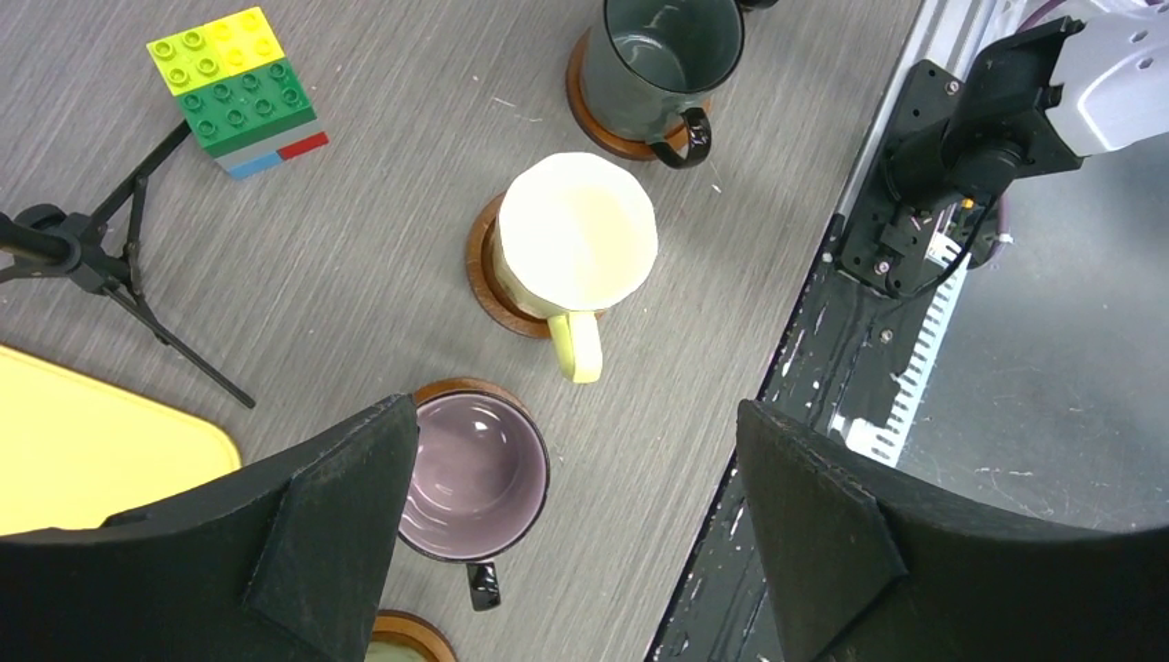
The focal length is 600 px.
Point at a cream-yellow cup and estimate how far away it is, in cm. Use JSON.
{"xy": [574, 242], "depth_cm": 30.4}
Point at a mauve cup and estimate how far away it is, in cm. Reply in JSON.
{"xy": [476, 495], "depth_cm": 37.3}
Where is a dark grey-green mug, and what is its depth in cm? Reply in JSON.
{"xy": [663, 51], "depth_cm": 43.7}
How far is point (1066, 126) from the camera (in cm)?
33.5
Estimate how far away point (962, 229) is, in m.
0.50
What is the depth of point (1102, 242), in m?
0.54
